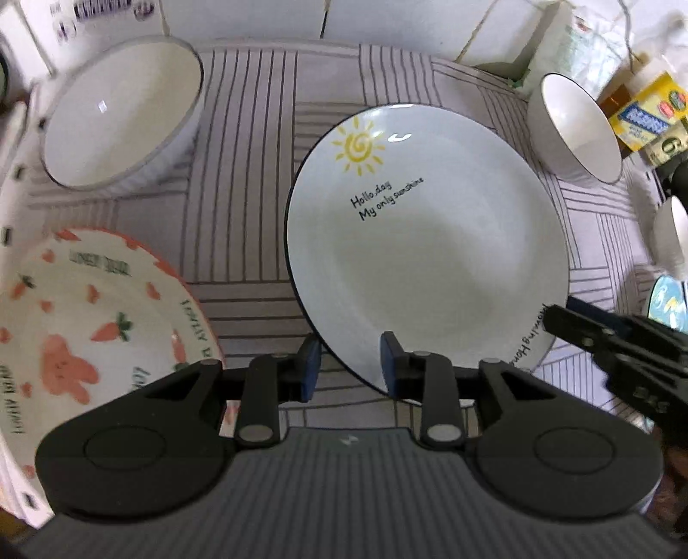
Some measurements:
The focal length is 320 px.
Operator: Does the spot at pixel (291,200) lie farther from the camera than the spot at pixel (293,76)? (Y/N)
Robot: N
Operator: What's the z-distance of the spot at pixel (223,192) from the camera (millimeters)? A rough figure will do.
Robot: About 199 millimetres.
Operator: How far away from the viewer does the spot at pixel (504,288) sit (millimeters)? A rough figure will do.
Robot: The spot at pixel (504,288) sits about 215 millimetres away.
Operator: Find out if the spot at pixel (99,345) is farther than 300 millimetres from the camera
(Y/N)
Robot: N
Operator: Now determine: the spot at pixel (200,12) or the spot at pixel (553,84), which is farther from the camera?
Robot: The spot at pixel (553,84) is deeper.
